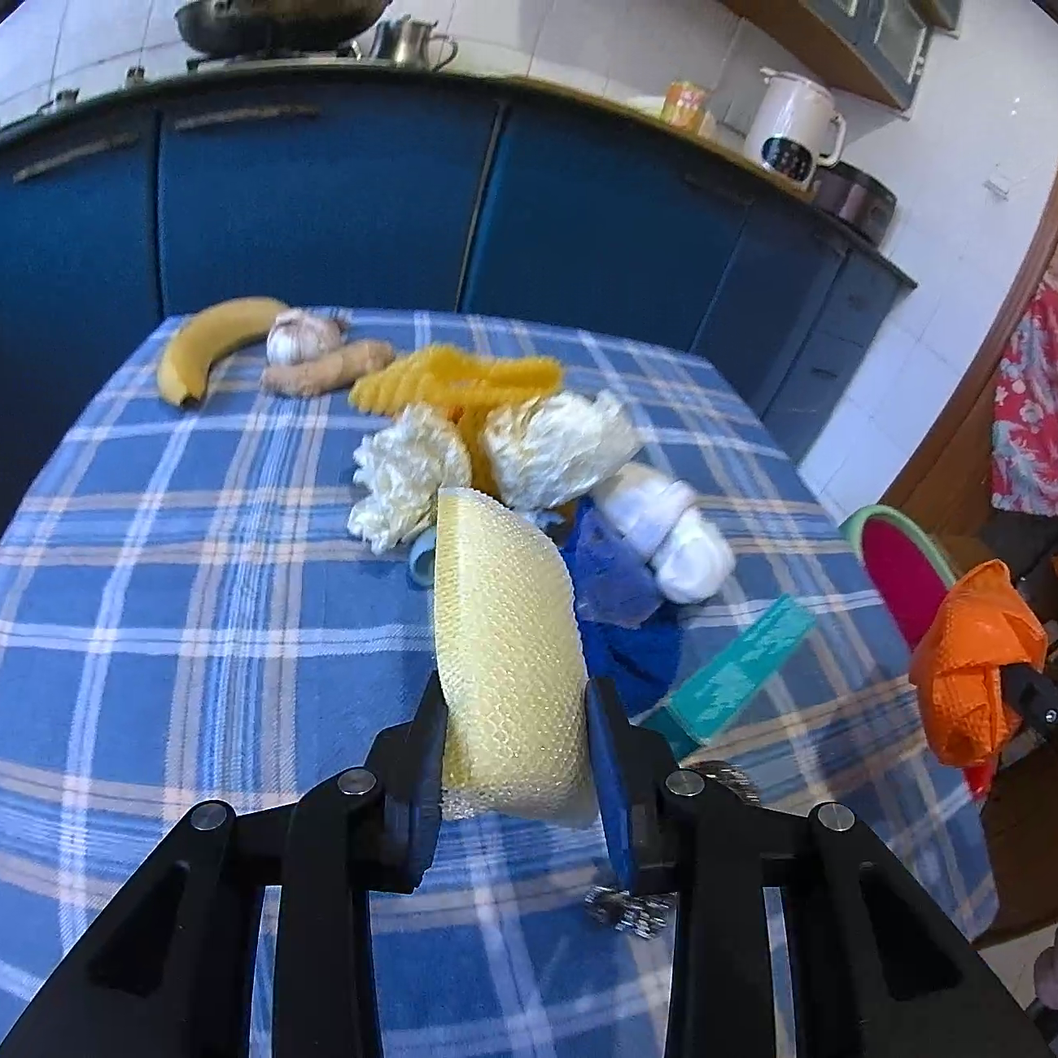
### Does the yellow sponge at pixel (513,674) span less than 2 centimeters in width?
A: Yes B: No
B

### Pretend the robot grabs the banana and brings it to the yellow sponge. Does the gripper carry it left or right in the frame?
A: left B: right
B

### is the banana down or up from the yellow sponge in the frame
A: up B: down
A

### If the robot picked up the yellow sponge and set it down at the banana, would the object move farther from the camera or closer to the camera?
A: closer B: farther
B

